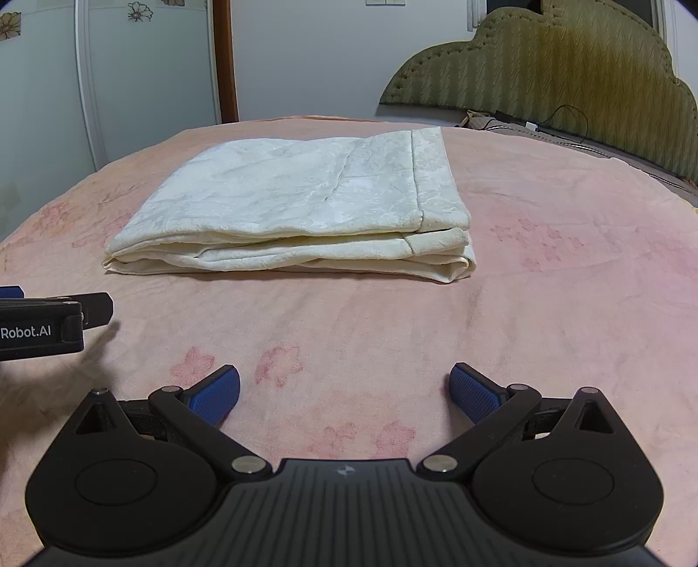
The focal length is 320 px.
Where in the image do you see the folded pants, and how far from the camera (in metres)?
(305, 204), 0.250 metres

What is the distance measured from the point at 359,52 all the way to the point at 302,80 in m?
0.314

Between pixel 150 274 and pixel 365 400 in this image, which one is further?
pixel 150 274

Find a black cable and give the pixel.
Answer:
(562, 119)

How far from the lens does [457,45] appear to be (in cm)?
102.4

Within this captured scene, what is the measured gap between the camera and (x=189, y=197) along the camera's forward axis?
0.275 metres

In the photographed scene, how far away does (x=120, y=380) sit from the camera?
141 millimetres

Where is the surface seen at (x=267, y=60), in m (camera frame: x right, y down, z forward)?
(-0.418, -1.183, 1.261)

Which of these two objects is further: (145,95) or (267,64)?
(267,64)

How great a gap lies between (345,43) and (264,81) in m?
0.458

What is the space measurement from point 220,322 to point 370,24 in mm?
1543

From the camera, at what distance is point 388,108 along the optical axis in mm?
1312

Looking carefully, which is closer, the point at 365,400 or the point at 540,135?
the point at 365,400

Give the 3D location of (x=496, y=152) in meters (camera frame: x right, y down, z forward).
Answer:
(0.244, -0.244, 0.468)

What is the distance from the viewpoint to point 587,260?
8.94 inches

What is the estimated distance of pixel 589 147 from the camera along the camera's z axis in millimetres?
1029

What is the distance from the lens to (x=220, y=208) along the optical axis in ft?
0.820

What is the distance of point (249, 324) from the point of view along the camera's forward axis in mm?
178

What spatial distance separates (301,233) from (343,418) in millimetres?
126
